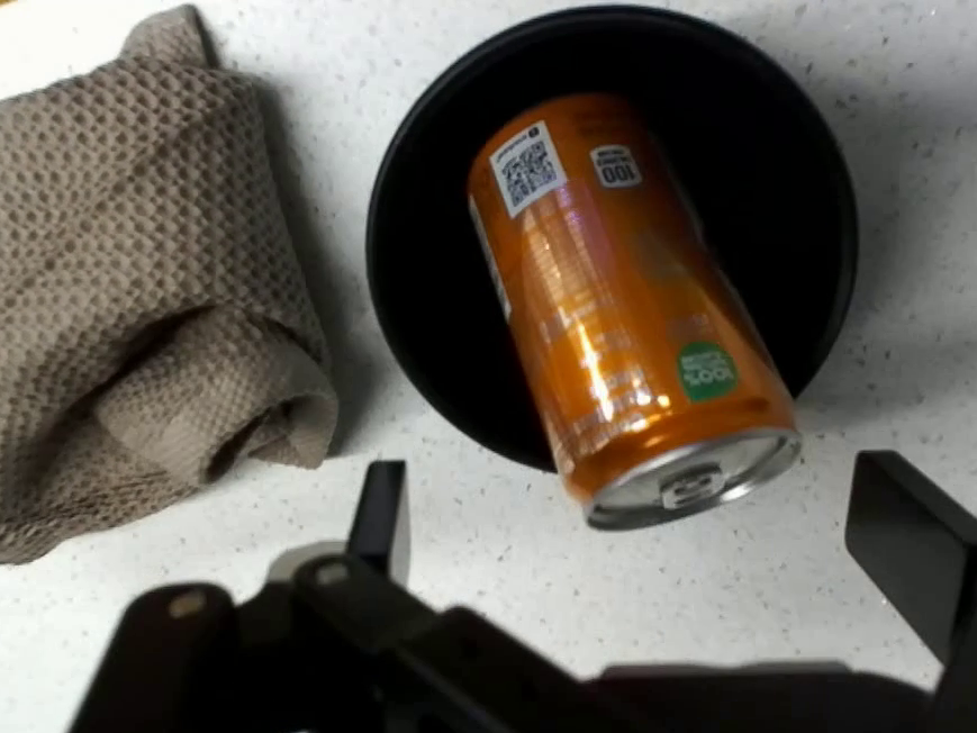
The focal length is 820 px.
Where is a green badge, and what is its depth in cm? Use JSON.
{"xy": [705, 363], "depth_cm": 17.3}
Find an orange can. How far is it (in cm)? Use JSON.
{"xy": [660, 395], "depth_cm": 17.2}
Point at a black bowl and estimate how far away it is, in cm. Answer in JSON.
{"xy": [740, 127], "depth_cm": 20.9}
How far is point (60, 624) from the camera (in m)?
0.392
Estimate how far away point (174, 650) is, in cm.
9.7
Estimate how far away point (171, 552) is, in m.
0.360
